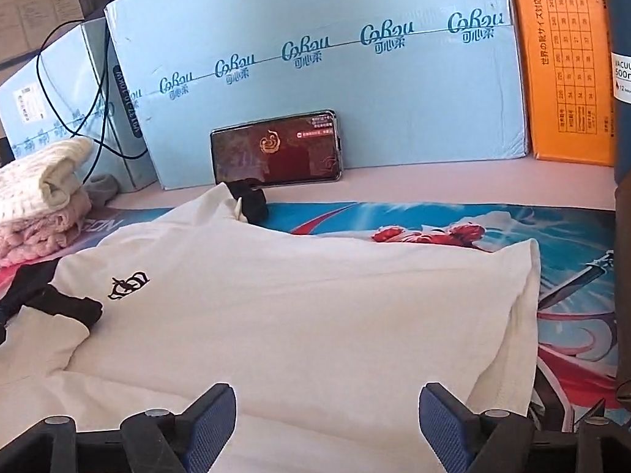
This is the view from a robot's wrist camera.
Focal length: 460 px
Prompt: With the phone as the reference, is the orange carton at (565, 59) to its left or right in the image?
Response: Right.

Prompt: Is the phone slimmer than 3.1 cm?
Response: No.

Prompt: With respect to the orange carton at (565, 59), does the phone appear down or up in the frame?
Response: Down.

